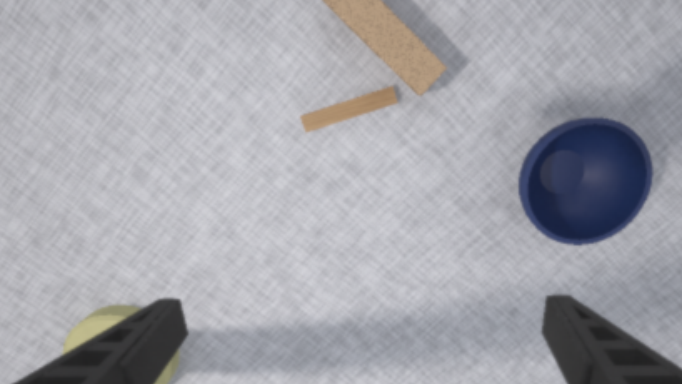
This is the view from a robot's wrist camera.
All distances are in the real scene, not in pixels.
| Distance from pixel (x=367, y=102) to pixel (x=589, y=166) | 17.8 cm |
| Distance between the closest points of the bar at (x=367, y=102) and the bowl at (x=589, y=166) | 10.0 cm |
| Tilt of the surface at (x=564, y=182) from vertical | 89 degrees |
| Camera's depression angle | 75 degrees |
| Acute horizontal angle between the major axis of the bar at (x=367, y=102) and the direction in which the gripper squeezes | 16 degrees |
